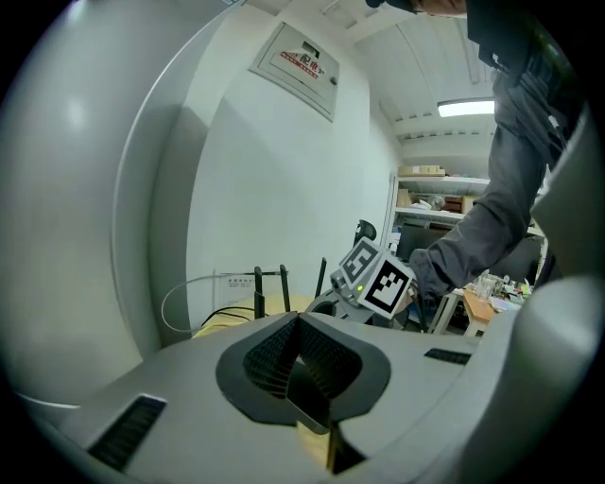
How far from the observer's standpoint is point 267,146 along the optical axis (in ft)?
1.516

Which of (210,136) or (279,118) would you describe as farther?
(279,118)

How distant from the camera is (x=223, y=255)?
0.453 m

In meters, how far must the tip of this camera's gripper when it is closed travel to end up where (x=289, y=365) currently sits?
0.049

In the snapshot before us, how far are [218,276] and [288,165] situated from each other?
0.495 meters

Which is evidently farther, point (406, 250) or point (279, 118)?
point (406, 250)

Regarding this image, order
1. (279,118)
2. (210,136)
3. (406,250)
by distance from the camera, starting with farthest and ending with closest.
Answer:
(406,250)
(279,118)
(210,136)

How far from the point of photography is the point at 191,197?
35.8 centimetres

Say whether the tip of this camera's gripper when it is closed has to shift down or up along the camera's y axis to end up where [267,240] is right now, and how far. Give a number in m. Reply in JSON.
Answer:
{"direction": "up", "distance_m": 0.054}

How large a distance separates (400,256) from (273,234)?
4.768ft

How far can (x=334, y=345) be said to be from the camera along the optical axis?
0.212 ft

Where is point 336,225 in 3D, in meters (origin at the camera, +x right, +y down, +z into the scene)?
(0.191, -0.085, 0.770)

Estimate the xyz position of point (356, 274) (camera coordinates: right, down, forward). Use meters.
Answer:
(0.068, 0.042, 0.165)

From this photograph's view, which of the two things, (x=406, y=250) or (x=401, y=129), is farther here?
(x=401, y=129)

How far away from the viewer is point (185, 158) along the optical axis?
319mm

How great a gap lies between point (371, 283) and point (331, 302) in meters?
0.091

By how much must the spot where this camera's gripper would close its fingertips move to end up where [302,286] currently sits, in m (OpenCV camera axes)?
(-0.005, 0.183, 0.597)

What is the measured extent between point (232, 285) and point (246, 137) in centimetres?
53.1

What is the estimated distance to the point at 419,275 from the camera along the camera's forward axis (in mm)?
181

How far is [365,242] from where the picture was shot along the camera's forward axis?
7.49 inches

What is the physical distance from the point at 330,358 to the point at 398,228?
6.242 feet

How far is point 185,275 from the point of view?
1.266 feet

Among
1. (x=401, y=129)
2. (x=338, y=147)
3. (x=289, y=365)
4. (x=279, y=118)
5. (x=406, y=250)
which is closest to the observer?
(x=289, y=365)

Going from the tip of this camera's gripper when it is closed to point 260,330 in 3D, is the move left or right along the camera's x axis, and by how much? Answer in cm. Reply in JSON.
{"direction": "left", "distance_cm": 3.3}

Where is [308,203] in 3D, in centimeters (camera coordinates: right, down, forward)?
(3.2, -16.7, 62.8)

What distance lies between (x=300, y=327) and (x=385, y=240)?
196.3 centimetres

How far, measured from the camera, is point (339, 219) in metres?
0.781
